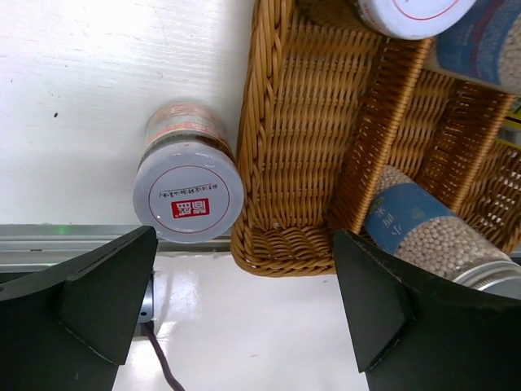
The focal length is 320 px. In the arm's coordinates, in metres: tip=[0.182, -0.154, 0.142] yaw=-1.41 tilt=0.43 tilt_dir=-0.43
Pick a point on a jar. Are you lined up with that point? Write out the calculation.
Jar: at (189, 193)
Where the gripper would land: (228, 194)
Error right in the image ≈ -0.023 m
Error up in the image ≈ 0.004 m
Image right, in the arm's axes = (cos(yaw), sin(yaw)) = (cos(-1.41), sin(-1.41)) = (0.160, -0.987)
Image up, in the arm's axes = (-sin(yaw), cos(yaw)) = (0.987, 0.160)
Move = error right × image right + error up × image up = -0.023 × (0.160, -0.987) + 0.004 × (0.987, 0.160) = (0.000, 0.023) m
Target = tip + move = (0.182, -0.154) + (0.000, 0.023) = (0.182, -0.131) m
Length of the move = √(0.000² + 0.023²) = 0.023 m
Lined up (within 0.02 m)? 0.023 ≥ 0.02, so no
